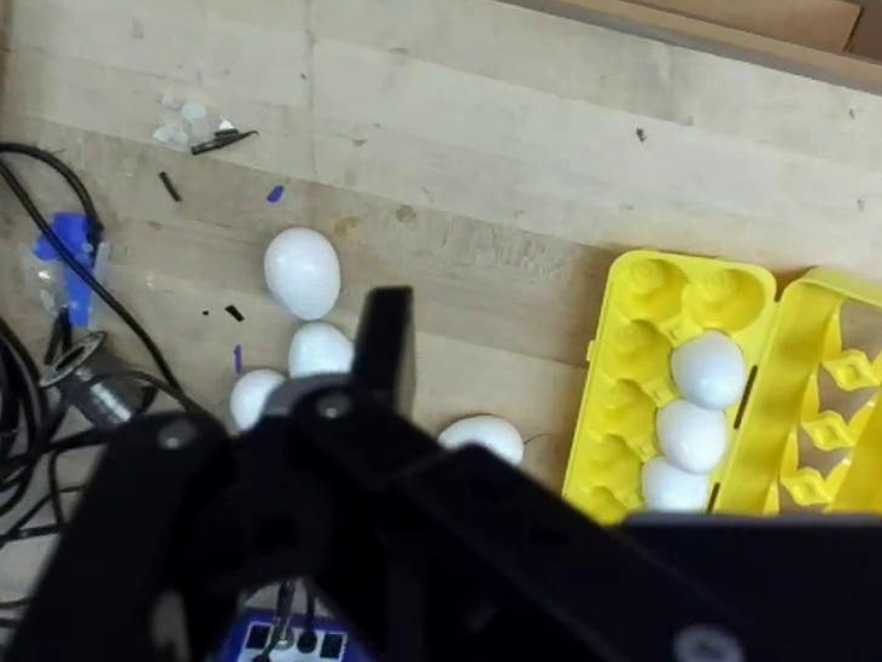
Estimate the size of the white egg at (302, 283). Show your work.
Real size ≈ 5.8 cm
Opposite edges: (302, 227), (302, 318)
Size in pixels = 318 - 227 = 91 px
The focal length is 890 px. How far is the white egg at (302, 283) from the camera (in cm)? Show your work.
Depth = focal length * real size / size in pixels = 890 * 5.8 / 91 = 56.7 cm
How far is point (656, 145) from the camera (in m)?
0.529
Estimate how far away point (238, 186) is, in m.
0.556
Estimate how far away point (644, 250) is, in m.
0.529
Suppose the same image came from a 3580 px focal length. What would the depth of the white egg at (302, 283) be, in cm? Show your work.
Depth = focal length * real size / size in pixels = 3580 * 5.8 / 91 = 228.2 cm
